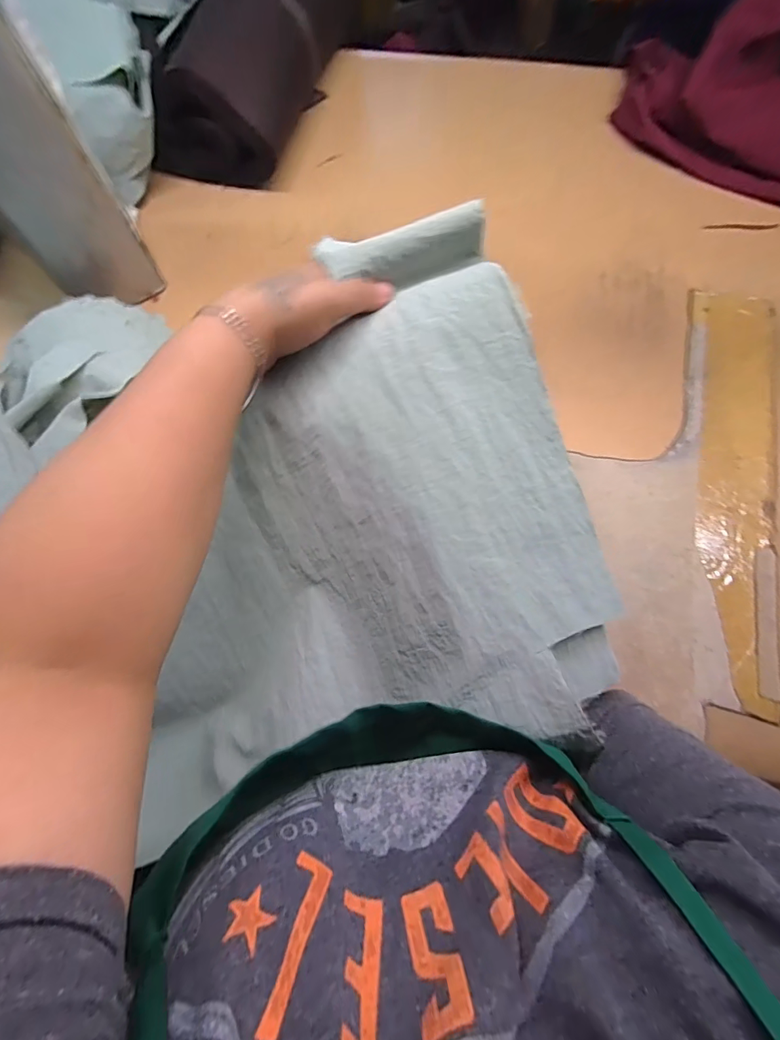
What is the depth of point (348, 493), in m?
0.195
